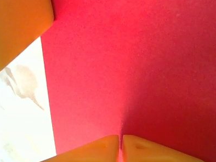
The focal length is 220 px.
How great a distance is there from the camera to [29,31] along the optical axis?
0.260 feet

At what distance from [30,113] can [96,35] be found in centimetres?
8.7

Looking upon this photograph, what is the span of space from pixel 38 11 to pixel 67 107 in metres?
0.051

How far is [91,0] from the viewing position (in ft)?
0.255

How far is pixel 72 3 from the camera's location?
85mm

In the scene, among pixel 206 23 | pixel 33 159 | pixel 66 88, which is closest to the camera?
pixel 206 23

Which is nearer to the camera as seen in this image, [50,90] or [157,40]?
[157,40]

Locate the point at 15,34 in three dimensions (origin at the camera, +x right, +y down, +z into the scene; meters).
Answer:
(-0.031, -0.016, 0.072)

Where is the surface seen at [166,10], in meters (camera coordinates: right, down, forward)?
(0.017, -0.021, 0.061)

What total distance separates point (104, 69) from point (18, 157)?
0.146 metres

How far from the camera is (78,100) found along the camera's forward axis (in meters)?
0.105

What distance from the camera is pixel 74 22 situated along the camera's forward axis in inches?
3.45

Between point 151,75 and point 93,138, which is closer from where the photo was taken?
point 151,75

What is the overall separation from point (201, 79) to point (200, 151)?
2.6 cm

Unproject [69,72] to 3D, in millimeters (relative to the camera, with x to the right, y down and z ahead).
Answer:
(-18, -4, 102)

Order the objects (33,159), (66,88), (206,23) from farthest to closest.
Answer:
(33,159) → (66,88) → (206,23)

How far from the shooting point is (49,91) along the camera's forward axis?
12.0cm

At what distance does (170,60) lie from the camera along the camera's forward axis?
6.6 cm

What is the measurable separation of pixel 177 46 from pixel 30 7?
54 millimetres

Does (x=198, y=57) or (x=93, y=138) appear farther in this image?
(x=93, y=138)

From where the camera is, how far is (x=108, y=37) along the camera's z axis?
0.079 metres

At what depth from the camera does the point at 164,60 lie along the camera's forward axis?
0.221 feet
